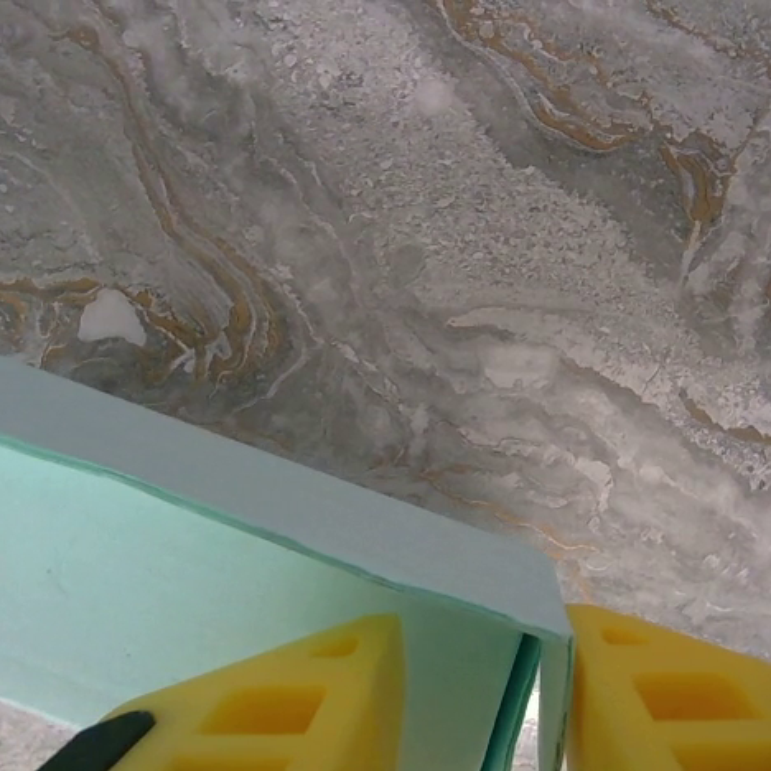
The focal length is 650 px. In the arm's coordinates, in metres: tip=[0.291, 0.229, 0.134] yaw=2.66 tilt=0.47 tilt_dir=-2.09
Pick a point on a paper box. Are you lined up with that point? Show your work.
Paper box: pixel (188, 544)
Spot straight below the gripper: (469, 512)
Offset right in the picture ≈ -0.055 m
Offset up in the picture ≈ 0.008 m (as if seen from straight overhead; perspective puts the point's pixel below the landing spot)
Picture right, in the arm's axes = (cos(yaw), sin(yaw)) = (cos(2.66), sin(2.66)) = (-0.886, 0.463)
Picture up, in the arm's axes = (-sin(yaw), cos(yaw)) = (-0.463, -0.886)
Move = offset right × picture right + offset up × picture up = -0.055 × (-0.886, 0.463) + 0.008 × (-0.463, -0.886) = (0.045, -0.033) m
Target = tip + move = (0.291, 0.229) + (0.045, -0.033) = (0.336, 0.196) m
Distance to move = √(0.045² + (-0.033)²) = 0.056 m
Lined up (within 0.02 m)? 0.056 ≥ 0.02, so no
